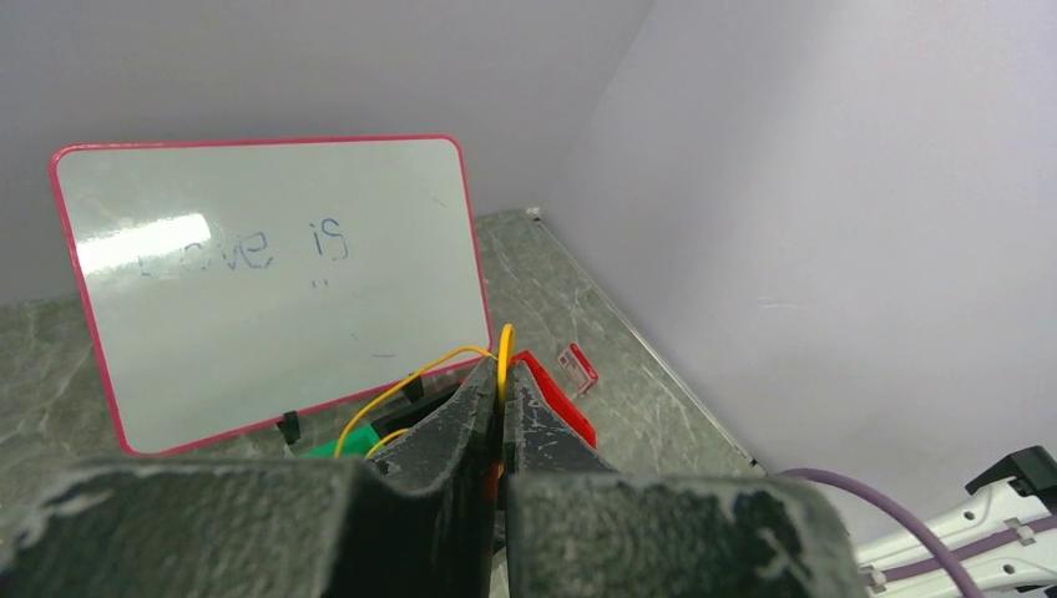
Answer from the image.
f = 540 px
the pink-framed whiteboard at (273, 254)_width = 29cm
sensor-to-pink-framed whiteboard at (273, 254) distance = 57cm
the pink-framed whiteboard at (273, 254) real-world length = 41cm
